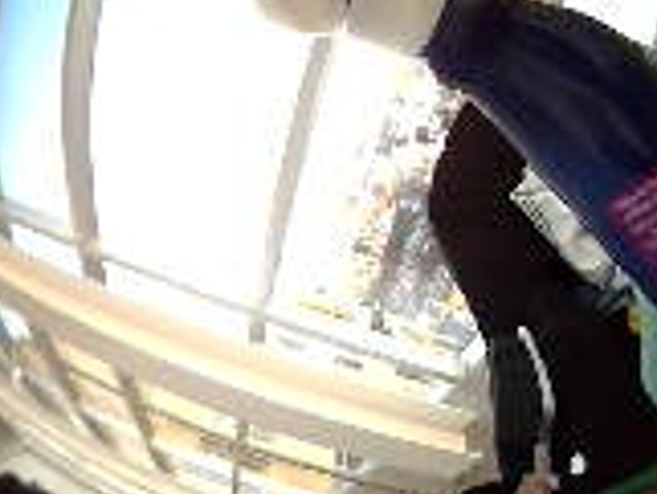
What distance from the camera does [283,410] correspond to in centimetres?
115.0

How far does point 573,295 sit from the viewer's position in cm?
42.0

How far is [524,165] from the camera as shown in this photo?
489mm

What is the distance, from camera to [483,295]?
0.51 meters

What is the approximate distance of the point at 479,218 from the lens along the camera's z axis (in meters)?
0.53

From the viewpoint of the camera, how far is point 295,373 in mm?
1316

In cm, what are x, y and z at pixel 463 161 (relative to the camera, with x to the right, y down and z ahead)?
(24.3, -16.5, 55.2)

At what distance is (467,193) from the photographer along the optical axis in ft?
1.79

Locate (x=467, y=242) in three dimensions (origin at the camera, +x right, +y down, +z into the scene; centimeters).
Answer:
(25.0, -1.3, 54.5)

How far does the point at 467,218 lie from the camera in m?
0.55

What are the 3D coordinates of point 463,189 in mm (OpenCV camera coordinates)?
(243, -111, 552)

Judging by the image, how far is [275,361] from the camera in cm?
132.4
